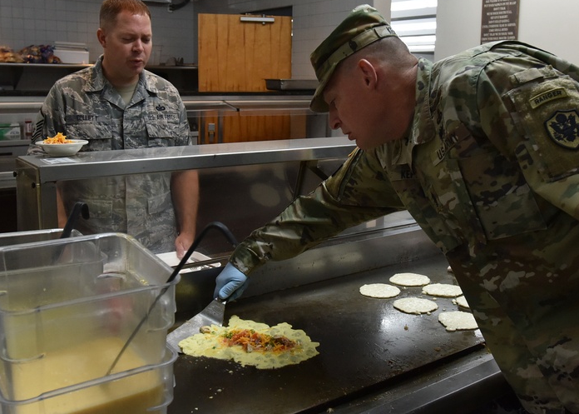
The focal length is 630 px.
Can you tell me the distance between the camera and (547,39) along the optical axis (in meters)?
5.61

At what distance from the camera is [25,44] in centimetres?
762

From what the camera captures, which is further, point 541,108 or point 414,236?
point 414,236

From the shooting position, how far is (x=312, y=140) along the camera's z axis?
2.26 metres

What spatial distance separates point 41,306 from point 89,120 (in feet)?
6.91

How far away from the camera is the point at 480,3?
6.33m

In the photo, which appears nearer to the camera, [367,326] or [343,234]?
[367,326]

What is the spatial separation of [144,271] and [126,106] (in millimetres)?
1987

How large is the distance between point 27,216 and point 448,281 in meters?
1.39

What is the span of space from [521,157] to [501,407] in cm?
68

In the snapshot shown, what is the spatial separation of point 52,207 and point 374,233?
1183 mm

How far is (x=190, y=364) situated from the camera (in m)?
1.57

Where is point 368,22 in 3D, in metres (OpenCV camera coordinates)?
(0.18, -0.43, 1.44)

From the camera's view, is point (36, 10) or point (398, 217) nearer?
point (398, 217)

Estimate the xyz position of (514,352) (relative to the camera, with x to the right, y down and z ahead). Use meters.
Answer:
(0.50, 0.32, 1.36)

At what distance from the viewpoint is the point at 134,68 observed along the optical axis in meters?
2.77

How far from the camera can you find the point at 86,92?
9.03ft

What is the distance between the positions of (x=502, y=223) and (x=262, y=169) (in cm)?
98

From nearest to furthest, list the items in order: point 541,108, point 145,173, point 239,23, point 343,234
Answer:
point 541,108
point 145,173
point 343,234
point 239,23

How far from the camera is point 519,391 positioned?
1359 mm

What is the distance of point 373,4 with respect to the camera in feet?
18.8

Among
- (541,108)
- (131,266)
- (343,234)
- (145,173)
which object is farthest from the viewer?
(343,234)

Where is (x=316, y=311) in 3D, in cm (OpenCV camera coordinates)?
(8, 32, 190)
